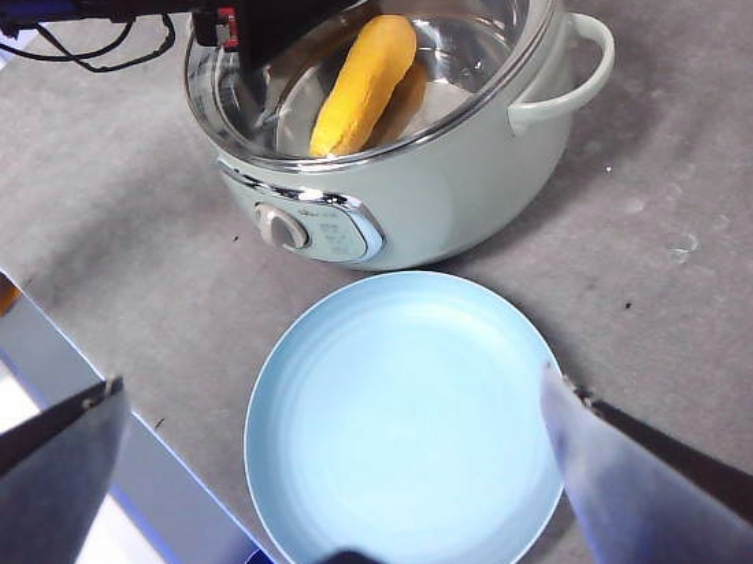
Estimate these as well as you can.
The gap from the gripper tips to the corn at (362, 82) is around 32.6 cm.
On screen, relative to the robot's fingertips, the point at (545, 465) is lower.
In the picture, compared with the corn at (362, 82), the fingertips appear lower.
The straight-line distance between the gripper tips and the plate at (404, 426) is 26.8 cm.
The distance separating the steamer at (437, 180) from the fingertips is 23.5 cm.
